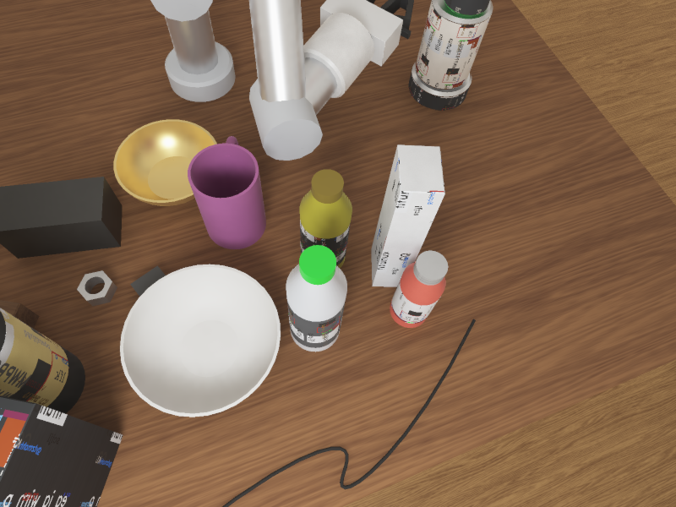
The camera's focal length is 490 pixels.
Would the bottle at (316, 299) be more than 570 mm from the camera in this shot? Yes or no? no
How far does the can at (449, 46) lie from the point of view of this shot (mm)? approx. 605 mm
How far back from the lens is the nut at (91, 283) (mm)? approx. 547 mm
